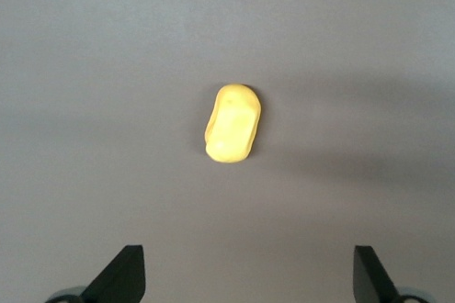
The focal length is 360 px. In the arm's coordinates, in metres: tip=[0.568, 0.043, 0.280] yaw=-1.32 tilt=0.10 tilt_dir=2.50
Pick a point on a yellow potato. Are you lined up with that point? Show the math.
Yellow potato: at (231, 129)
Where the gripper would land: (280, 152)
Offset right in the picture ~ -0.049 m
Offset up in the picture ~ 0.035 m
Picture right, in the arm's axes = (cos(yaw), sin(yaw)) = (cos(-1.32), sin(-1.32)) = (0.248, -0.969)
Picture up, in the arm's axes = (-sin(yaw), cos(yaw)) = (0.969, 0.248)
Move = offset right * picture right + offset up * picture up = -0.049 * (0.248, -0.969) + 0.035 * (0.969, 0.248) = (0.022, 0.056) m
Target = tip + move = (0.568, 0.043) + (0.022, 0.056) = (0.590, 0.099) m
Distance to move = sqrt(0.022**2 + 0.056**2) = 0.060 m
Lined up (within 0.02 m)? 0.060 >= 0.02, so no
